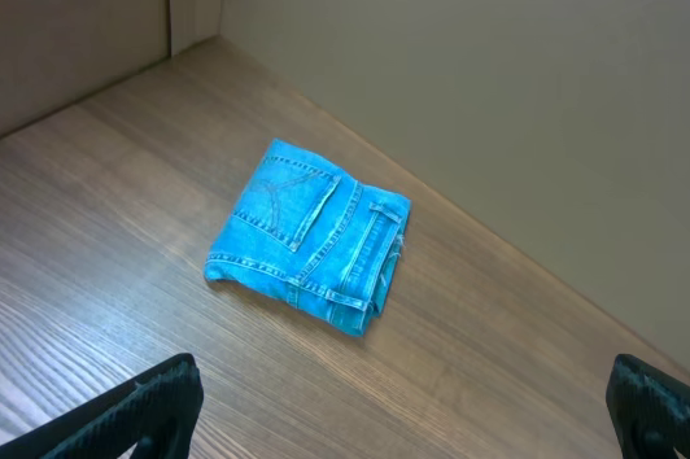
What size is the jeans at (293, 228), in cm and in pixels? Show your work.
Physical span ≈ 23.0 cm
Edge pixels: (235, 206), (394, 267)
Span in the image = √((394 − 235)² + (267 − 206)²) = 170 px
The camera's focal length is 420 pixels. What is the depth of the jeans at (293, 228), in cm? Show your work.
Depth = focal length × physical span ÷ span in the image = 420 × 23.0 ÷ 170 = 56.8 cm
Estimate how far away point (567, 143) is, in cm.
60.5
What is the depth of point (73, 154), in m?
0.53
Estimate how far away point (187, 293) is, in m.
0.50
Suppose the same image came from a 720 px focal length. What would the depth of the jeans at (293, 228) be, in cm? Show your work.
Depth = focal length × physical span ÷ span in the image = 720 × 23.0 ÷ 170 = 97.4 cm
